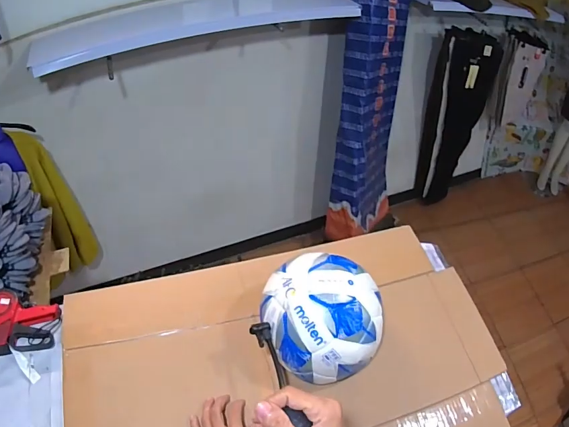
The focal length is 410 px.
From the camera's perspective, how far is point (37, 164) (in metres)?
1.233

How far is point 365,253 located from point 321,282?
0.760 ft

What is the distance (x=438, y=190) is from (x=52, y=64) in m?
2.089

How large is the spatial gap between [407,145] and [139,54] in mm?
1457

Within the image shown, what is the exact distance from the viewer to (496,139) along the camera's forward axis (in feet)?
8.204

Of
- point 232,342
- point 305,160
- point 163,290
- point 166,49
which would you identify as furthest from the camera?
point 305,160

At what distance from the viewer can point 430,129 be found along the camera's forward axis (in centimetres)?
211.8

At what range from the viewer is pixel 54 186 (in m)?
1.334

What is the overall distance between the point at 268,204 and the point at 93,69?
1010 millimetres

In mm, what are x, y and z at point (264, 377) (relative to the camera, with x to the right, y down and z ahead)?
(-27, 271, 648)

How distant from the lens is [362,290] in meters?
0.624

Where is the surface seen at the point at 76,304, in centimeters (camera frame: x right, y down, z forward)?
(-39.8, 17.4, 70.8)

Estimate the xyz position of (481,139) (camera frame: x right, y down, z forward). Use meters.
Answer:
(1.317, -0.496, 2.490)

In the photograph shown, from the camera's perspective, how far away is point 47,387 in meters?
0.593

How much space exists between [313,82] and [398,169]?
2.370 ft

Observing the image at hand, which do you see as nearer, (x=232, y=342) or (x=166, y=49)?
(x=232, y=342)

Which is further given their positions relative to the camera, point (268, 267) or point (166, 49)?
point (166, 49)

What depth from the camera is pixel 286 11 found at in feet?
5.177

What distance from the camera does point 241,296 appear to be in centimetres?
75.6

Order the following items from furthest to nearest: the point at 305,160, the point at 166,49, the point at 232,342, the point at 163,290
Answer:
1. the point at 305,160
2. the point at 166,49
3. the point at 163,290
4. the point at 232,342

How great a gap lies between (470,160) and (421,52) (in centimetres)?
88.9

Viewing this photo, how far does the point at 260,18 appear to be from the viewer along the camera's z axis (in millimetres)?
1577
